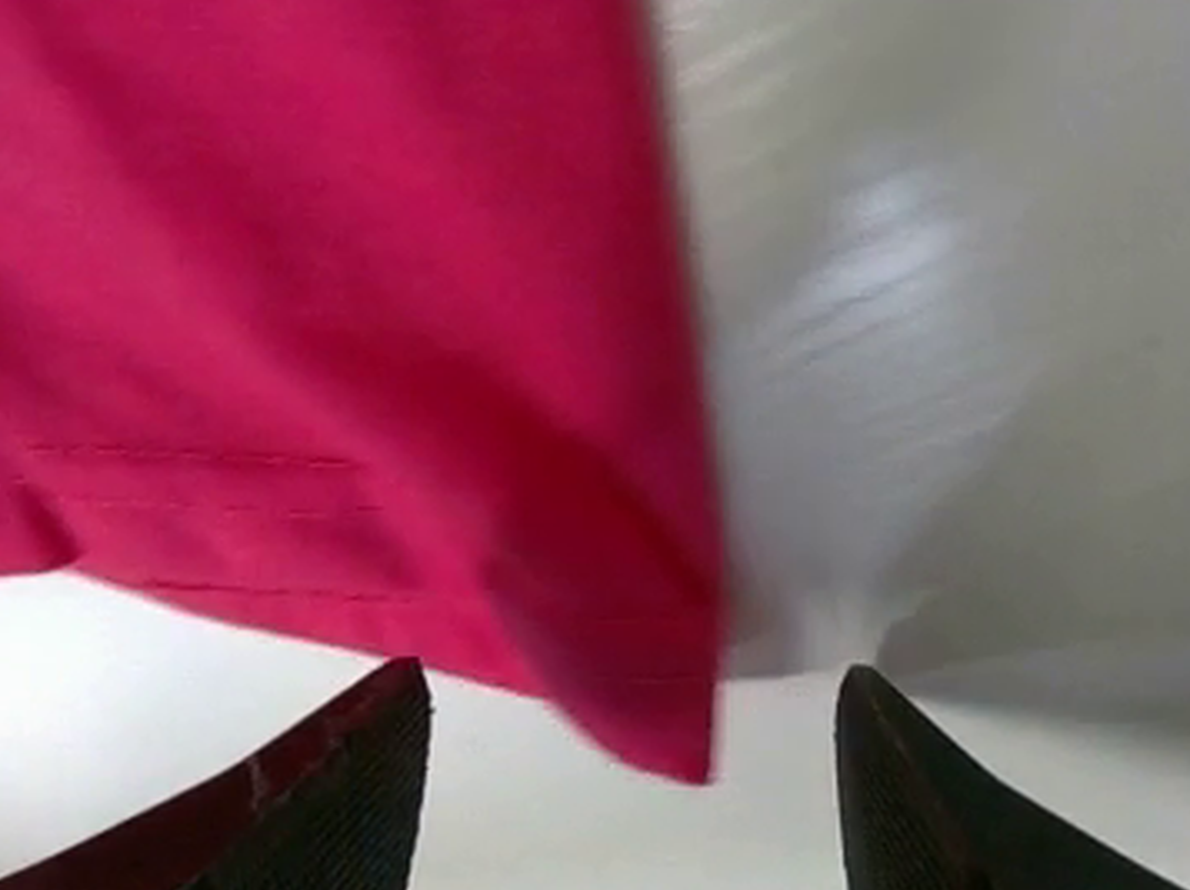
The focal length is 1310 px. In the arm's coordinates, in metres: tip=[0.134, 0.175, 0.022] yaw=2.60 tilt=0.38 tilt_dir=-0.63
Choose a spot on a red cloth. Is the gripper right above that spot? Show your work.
Red cloth: at (128, 178)
Where the gripper would land: (647, 658)
Offset right in the picture ≈ -0.056 m
Offset up in the picture ≈ 0.050 m
Picture right, in the arm's axes = (cos(yaw), sin(yaw)) = (cos(2.60), sin(2.60)) = (-0.857, 0.516)
Picture up, in the arm's axes = (-sin(yaw), cos(yaw)) = (-0.516, -0.857)
Move = offset right × picture right + offset up × picture up = -0.056 × (-0.857, 0.516) + 0.050 × (-0.516, -0.857) = (0.022, -0.072) m
Target = tip + move = (0.134, 0.175) + (0.022, -0.072) = (0.156, 0.103) m
Distance to move = √(0.022² + (-0.072)²) = 0.075 m
Lined up (within 0.02 m)? 0.075 ≥ 0.02, so no
